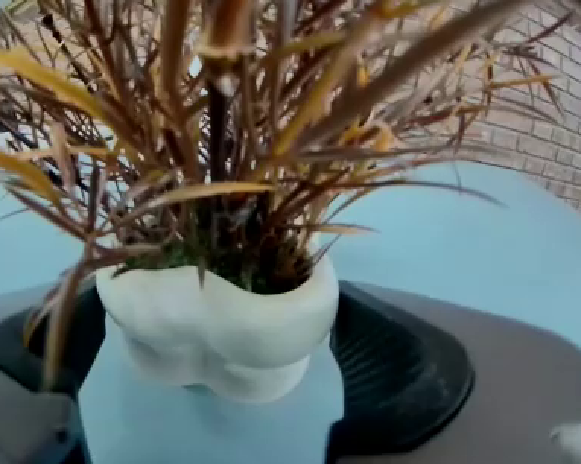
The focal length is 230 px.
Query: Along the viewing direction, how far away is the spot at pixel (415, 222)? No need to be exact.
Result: About 27 cm.
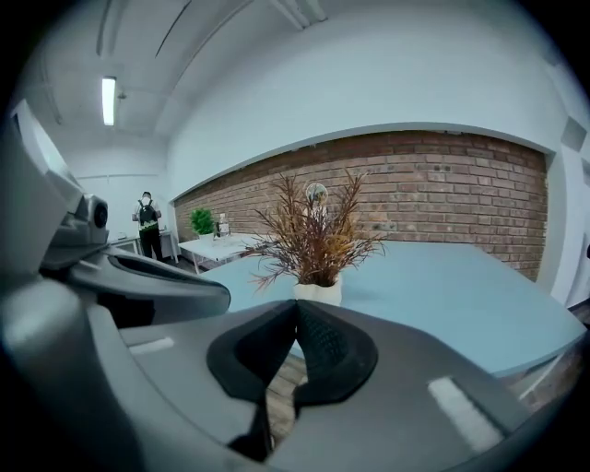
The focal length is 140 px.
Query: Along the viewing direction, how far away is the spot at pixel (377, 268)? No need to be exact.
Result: About 42 cm.
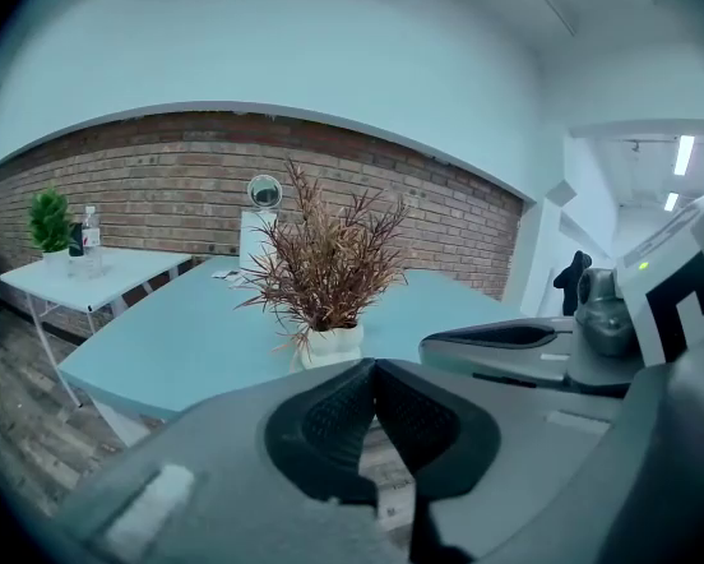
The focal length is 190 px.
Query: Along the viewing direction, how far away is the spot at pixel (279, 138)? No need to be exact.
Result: About 71 cm.
